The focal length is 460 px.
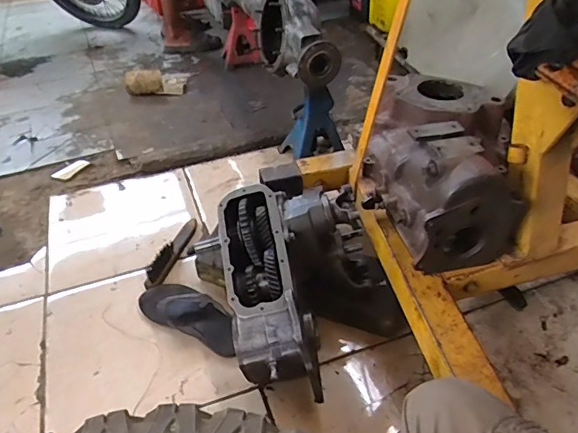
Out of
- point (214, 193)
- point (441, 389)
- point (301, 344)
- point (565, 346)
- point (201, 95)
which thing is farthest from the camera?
point (201, 95)

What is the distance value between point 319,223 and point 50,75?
59.41 inches

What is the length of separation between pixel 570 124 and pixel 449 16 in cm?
79.7

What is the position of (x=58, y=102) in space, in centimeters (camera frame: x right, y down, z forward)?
(-85.3, -42.1, 170.0)

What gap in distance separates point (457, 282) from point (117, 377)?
677 millimetres

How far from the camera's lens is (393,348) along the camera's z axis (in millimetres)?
925

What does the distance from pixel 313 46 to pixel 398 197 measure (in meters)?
0.529

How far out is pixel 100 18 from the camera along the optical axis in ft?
7.018

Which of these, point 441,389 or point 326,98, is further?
point 326,98

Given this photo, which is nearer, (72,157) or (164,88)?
(72,157)

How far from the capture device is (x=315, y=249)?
3.051 feet

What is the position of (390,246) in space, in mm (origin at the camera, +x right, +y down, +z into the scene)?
(203, 60, 933)

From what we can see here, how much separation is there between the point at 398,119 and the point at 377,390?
58.4cm

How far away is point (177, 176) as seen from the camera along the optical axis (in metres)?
1.404

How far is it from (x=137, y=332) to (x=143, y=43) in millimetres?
1503

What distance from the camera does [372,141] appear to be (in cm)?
110.7

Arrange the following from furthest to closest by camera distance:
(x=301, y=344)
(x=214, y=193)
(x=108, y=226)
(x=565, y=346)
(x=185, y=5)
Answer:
(x=185, y=5)
(x=214, y=193)
(x=108, y=226)
(x=565, y=346)
(x=301, y=344)

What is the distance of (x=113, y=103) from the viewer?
1.666 meters

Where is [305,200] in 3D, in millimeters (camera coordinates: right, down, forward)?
(33, -32, 930)

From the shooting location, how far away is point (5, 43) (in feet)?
6.867

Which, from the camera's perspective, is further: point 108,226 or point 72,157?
point 72,157

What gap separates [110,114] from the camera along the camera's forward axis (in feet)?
5.315

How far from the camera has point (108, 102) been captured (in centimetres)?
167.4
